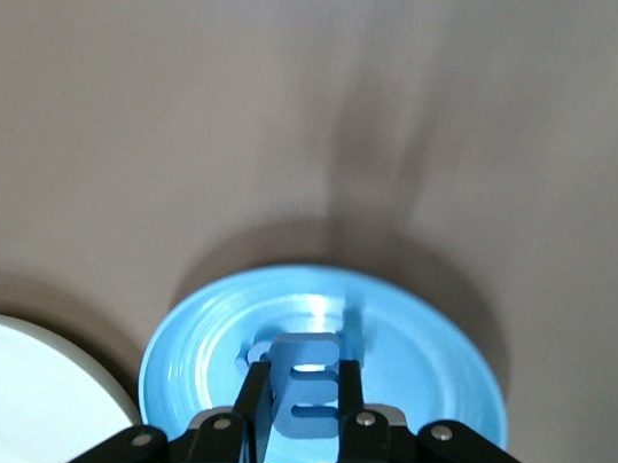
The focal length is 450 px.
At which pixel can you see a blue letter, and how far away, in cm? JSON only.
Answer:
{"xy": [306, 348], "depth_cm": 15.7}

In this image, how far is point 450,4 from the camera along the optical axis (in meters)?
0.180

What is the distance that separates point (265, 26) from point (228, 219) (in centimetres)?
9.7

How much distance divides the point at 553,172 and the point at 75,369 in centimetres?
29.4

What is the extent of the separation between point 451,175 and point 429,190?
0.041 ft

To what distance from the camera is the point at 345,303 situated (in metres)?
0.227

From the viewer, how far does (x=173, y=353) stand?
25.3cm

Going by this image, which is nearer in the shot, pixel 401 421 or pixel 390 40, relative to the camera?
pixel 401 421

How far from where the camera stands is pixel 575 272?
0.694 ft

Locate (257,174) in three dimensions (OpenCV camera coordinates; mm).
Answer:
(-26, -29, 225)

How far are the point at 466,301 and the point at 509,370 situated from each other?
5.0 cm

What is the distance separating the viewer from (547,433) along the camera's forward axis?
0.250m

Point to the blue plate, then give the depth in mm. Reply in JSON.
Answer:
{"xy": [423, 370], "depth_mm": 234}

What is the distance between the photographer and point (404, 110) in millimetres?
199

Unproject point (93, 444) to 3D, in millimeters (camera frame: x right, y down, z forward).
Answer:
(-149, 147, 316)

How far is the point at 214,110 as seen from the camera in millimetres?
217

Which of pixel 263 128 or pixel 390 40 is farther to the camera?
pixel 263 128

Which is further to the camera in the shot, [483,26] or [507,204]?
[507,204]

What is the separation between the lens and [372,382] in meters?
0.248
